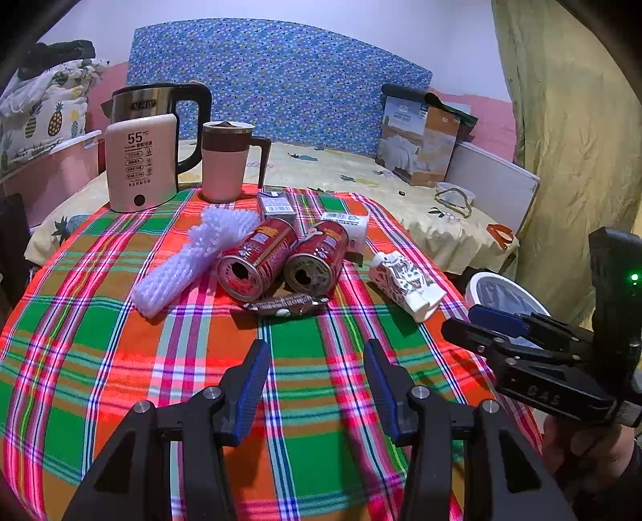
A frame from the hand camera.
the bench seen at (120,360)/point (421,239) farther from lens = point (421,239)
lens-to-dark wrapper seen at (287,306) distance = 8.3 in
range to the white trash bin seen at (478,280) = 13.7 in
